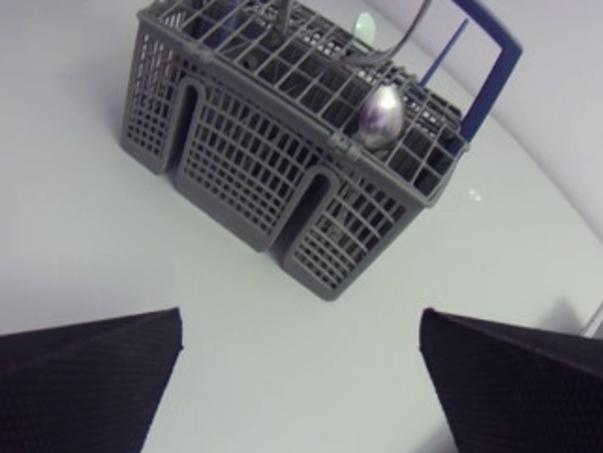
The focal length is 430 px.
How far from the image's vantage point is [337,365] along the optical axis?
0.917 ft

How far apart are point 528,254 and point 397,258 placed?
214 millimetres

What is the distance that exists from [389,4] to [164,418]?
0.866 m

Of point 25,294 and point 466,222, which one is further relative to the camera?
point 466,222

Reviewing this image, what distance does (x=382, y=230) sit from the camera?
24.5cm

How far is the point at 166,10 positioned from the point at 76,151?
135 millimetres

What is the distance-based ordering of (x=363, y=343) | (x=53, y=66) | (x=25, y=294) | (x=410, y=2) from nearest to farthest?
(x=25, y=294) < (x=363, y=343) < (x=53, y=66) < (x=410, y=2)

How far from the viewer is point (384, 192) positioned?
22.9 centimetres

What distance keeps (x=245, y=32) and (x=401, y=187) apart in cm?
14.0

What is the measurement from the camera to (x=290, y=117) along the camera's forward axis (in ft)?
0.750

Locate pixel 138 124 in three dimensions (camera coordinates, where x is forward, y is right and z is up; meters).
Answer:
(0.289, -0.119, 0.073)

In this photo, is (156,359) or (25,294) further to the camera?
(25,294)

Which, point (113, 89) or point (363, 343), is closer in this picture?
point (363, 343)

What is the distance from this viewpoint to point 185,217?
30.5cm

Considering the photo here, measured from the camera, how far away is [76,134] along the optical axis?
1.009 ft

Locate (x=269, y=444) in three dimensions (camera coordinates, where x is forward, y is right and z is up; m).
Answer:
(0.228, -0.019, -0.128)

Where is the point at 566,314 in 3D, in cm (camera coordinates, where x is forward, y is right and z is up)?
(42.5, 31.0, -10.7)

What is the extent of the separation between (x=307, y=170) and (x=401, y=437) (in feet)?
0.619

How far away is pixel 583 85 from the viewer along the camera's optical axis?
0.566 meters

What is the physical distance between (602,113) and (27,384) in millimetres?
760

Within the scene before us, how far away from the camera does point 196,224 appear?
305mm

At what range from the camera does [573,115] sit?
0.595 meters

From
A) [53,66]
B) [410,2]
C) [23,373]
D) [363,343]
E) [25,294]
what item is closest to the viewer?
[23,373]
